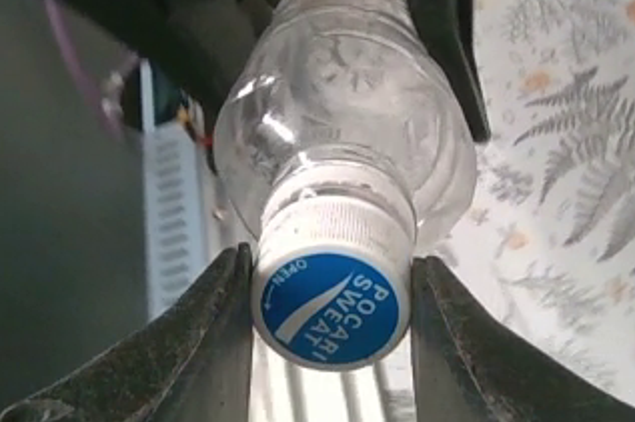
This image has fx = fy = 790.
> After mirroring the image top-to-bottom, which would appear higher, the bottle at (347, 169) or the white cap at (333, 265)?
The white cap
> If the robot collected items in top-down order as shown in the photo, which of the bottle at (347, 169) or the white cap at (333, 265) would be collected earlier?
The bottle
